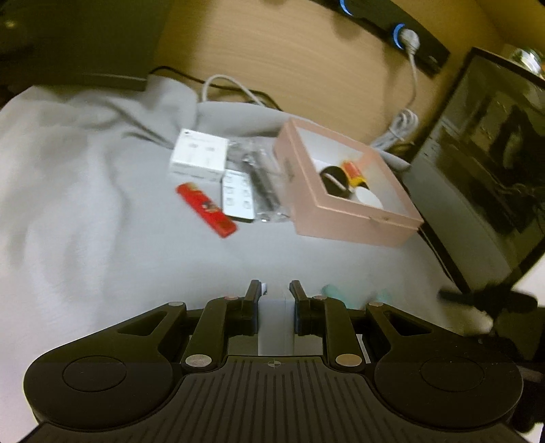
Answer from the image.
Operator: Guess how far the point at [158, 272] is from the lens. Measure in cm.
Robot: Roughly 19.9cm.
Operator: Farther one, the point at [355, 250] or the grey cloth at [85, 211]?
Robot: The point at [355, 250].
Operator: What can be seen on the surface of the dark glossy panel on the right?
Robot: It shows what look like reflections of leafy plants.
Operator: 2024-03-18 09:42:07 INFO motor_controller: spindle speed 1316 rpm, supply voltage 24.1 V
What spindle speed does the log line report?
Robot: The log reports a spindle speed of 1316 rpm.
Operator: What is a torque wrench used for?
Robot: It is used to tighten a bolt or nut to a specific torque.
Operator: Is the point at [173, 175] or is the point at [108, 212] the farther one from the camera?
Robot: The point at [173, 175].
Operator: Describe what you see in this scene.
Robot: A black gripper reaches over a table covered with a pale cloth, with a white object between its jaws. On the table are an open pinkish box with several items inside, a red object, and some white and clear items. A black strip with cables plugged in is at the back, and a dark glossy panel stands on the right.
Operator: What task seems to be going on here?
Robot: Picking up and sorting small items
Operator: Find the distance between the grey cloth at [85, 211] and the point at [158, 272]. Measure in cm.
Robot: Roughly 10.0cm.
